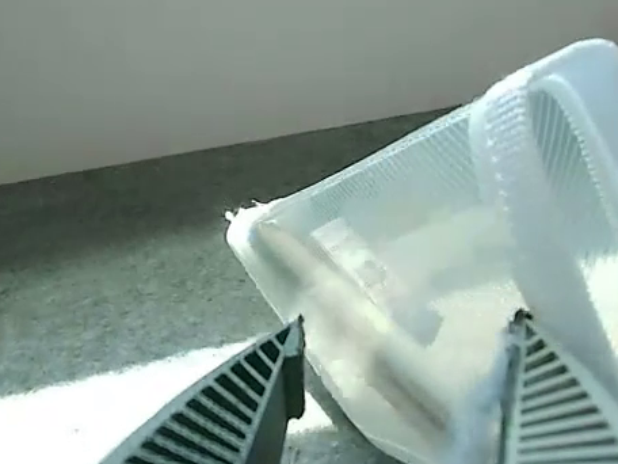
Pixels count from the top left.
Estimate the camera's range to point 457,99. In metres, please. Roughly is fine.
0.55 metres, roughly.
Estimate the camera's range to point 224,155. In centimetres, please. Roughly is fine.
I'd say 51 centimetres.
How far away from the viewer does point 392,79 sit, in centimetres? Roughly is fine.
About 52 centimetres from the camera.
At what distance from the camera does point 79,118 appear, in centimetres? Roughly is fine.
It's roughly 45 centimetres from the lens.
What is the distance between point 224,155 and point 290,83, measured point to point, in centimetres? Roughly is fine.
8 centimetres or so.
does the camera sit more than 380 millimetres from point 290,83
yes
